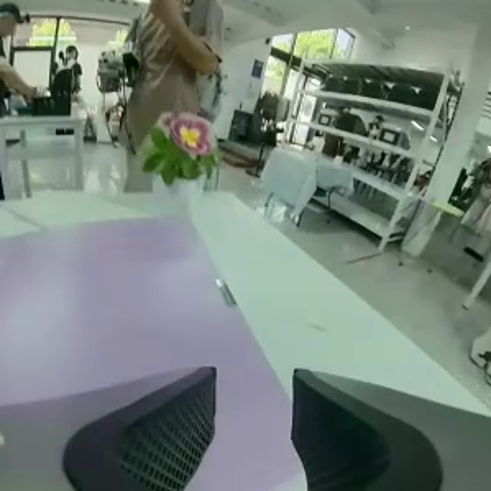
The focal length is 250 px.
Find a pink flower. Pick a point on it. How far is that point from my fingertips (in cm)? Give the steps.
Where the fingertips would meet: pixel (234, 365), depth ≈ 10.7 cm
Pink flower: pixel (192, 135), depth ≈ 33.2 cm
Forward = object depth − fingertip depth = 33.2 − 10.7 = 22.5 cm
Right of the fingertips ≈ -7.4 cm
Down from the fingertips ≈ -21.6 cm
Straight-line distance = √(forward² + right² + down²) = √(22.5² + (-7.4)² + (-21.6)²) = 32.1 cm
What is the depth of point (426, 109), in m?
1.94
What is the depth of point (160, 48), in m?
0.78
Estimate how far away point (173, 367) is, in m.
0.20
